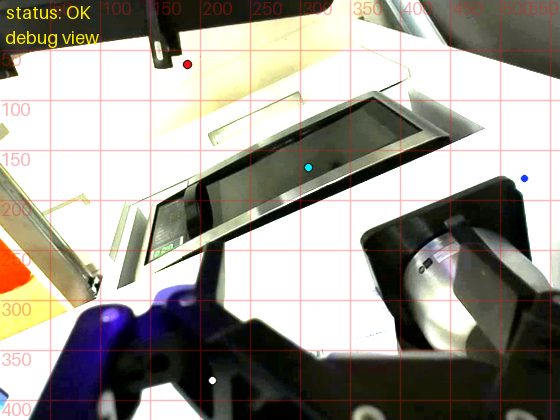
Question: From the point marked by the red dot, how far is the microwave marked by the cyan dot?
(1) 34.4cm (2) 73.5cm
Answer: 2

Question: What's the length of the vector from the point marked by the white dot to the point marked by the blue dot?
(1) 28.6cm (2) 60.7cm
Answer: 2

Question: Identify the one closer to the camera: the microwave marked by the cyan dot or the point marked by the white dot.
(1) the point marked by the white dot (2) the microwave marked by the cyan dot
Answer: 1

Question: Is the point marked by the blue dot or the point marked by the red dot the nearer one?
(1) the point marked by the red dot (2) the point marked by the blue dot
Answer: 2

